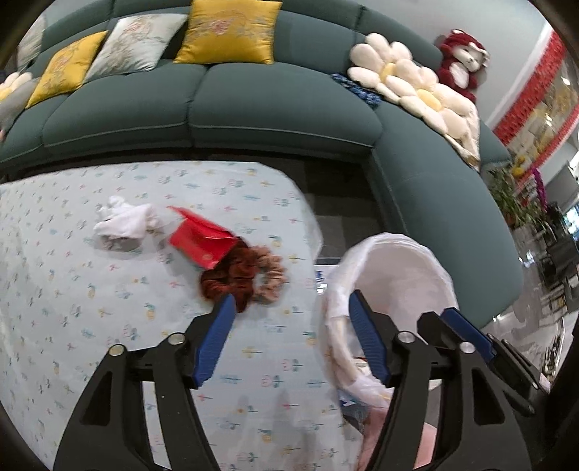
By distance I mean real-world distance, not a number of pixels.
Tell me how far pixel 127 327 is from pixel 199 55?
101.6cm

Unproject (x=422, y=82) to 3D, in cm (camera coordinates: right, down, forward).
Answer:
(76.2, -88.2, 88.6)

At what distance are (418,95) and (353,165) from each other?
1.922 ft

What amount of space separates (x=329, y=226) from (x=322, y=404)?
0.77 meters

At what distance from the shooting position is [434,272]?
332mm

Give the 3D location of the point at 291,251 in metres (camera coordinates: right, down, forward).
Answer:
(0.002, 0.022, 0.307)

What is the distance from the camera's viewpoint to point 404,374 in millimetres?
57

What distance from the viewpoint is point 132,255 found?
0.24m

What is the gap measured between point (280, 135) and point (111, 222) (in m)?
0.61

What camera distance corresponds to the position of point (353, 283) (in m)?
0.27

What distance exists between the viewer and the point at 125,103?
1.622 feet

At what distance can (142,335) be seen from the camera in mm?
200

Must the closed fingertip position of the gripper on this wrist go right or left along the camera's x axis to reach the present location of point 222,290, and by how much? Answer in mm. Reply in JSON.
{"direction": "left", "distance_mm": 73}

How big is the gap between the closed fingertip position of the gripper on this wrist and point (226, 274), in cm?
13.7

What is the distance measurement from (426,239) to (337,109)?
53.2 cm

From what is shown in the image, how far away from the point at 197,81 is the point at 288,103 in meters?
0.36

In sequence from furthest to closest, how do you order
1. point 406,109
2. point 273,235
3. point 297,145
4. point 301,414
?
1. point 406,109
2. point 297,145
3. point 273,235
4. point 301,414

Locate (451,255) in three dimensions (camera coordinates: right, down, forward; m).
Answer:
(0.438, 0.055, 0.491)

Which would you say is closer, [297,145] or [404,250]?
[404,250]

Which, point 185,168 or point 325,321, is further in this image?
point 185,168

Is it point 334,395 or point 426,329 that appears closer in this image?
point 426,329

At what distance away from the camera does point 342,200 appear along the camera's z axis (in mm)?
1029

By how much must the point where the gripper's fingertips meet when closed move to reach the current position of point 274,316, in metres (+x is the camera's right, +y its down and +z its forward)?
(-0.019, 0.063, 0.125)

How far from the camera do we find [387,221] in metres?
0.74

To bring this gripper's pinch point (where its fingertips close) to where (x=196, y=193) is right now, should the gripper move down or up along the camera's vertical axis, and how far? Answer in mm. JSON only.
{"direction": "up", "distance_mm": 99}

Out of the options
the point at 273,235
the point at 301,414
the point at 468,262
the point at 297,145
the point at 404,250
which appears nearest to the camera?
the point at 301,414

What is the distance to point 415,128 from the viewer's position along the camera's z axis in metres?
0.79
